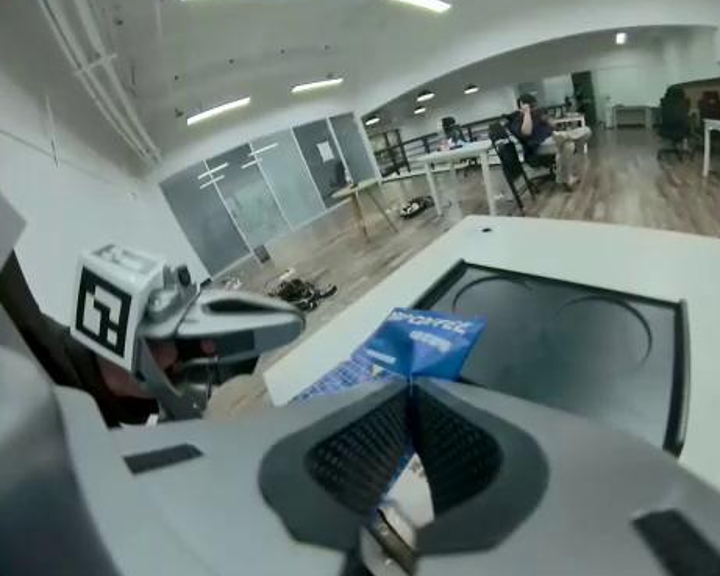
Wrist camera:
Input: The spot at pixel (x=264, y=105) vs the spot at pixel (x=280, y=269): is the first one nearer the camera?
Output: No
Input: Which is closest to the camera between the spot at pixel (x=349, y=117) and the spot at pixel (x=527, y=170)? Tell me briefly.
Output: The spot at pixel (x=527, y=170) is closest.
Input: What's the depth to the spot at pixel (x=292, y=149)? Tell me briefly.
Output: Approximately 4.78 meters.
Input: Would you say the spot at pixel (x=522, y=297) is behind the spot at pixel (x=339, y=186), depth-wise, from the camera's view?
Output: No
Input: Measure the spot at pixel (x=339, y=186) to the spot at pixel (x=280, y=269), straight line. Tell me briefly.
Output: Estimated: 2.95 meters.
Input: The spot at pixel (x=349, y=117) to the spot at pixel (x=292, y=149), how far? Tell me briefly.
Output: ~1.62 meters
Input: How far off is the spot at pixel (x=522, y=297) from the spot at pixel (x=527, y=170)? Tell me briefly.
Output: Around 3.11 meters, point to point.
